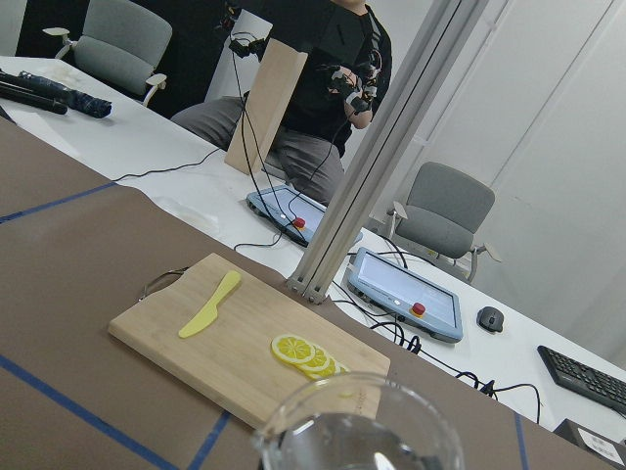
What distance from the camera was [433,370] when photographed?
0.75 metres

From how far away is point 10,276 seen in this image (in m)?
0.54

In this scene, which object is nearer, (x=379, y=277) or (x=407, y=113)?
(x=407, y=113)

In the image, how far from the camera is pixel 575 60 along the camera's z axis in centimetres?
217.7

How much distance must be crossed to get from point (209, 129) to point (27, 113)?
57.6 cm

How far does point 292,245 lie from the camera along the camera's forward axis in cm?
113.8

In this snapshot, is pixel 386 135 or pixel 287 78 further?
pixel 287 78

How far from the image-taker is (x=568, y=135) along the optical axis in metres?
2.30

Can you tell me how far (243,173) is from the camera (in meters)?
1.40

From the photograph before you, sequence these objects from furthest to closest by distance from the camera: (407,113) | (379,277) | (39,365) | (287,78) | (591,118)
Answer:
(591,118), (287,78), (379,277), (407,113), (39,365)

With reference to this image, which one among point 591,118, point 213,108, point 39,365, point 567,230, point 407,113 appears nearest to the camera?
point 39,365

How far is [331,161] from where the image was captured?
1632 mm

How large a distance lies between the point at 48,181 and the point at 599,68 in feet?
7.92

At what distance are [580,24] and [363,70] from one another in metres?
1.52

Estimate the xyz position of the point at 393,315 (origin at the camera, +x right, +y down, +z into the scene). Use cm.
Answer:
(18.3, 18.9, 104.0)

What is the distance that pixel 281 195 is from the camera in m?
1.30

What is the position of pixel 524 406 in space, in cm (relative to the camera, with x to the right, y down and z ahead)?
(45.0, 37.1, 96.6)

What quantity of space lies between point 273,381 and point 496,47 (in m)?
2.23

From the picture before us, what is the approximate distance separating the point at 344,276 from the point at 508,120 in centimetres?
169.0

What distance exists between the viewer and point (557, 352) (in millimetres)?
1227

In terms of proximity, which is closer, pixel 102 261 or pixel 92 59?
pixel 102 261

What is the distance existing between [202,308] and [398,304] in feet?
1.89

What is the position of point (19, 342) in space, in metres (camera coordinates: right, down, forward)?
(-0.307, 0.113, 0.469)
